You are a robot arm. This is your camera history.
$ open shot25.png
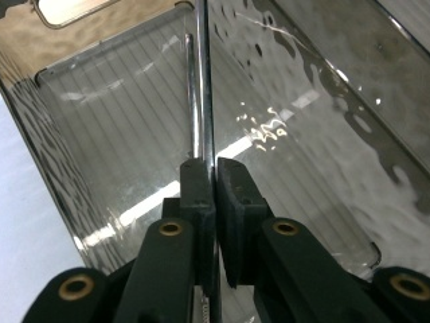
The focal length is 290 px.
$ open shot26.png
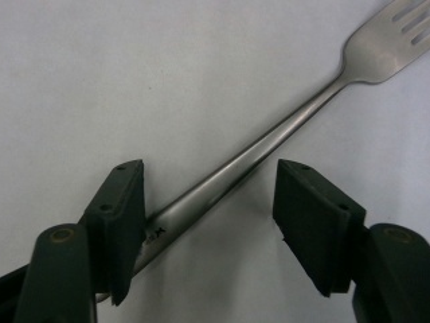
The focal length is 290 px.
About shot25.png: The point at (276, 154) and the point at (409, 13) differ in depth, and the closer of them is the point at (276, 154).
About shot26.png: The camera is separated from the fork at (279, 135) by 4.5 inches.
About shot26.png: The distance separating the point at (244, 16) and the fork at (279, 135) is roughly 1.9 inches.
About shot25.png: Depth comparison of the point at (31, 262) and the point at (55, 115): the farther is the point at (55, 115).
